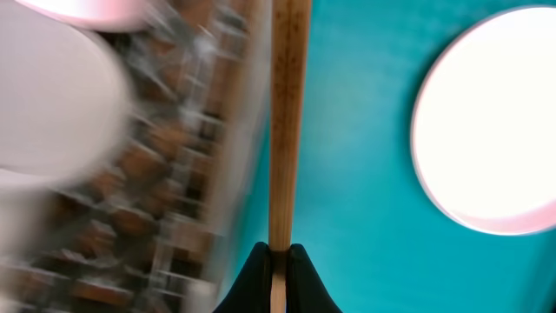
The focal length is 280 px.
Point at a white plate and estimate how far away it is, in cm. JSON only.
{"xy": [483, 127], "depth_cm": 24.3}
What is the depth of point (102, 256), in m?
0.254
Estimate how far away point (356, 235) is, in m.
0.264
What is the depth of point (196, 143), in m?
0.240
